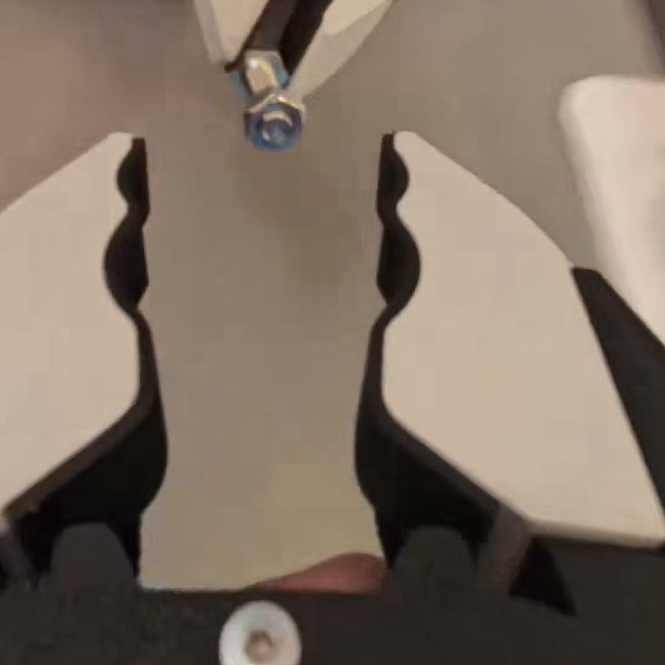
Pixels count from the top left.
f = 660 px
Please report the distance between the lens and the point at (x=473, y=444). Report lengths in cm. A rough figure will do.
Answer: Approx. 7 centimeters
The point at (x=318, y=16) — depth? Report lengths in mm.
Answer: Approx. 156 millimeters
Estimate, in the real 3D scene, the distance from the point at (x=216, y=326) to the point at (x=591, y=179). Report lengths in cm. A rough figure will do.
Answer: Approx. 25 centimeters
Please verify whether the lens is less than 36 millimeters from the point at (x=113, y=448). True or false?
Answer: False
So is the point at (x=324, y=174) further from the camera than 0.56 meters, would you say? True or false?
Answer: False
